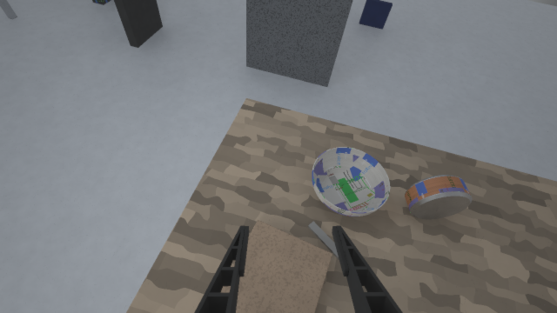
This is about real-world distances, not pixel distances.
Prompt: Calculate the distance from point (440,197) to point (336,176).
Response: 15.9 cm

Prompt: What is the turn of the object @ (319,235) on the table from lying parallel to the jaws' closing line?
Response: 49 degrees

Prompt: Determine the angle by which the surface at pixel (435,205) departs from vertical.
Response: 0 degrees

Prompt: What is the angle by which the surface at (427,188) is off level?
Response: 47 degrees

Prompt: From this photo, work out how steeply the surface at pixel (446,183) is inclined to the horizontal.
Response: 12 degrees

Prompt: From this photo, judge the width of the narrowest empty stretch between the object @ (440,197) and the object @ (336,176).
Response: 2.8 cm

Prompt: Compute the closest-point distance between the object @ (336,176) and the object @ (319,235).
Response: 3.0 cm

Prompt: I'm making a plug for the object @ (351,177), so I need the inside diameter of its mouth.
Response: 11.9 cm

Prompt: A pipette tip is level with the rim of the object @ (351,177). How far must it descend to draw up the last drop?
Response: 4.2 cm

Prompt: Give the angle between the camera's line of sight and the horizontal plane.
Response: 52 degrees

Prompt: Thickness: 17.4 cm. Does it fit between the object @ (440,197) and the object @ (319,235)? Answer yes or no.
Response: No

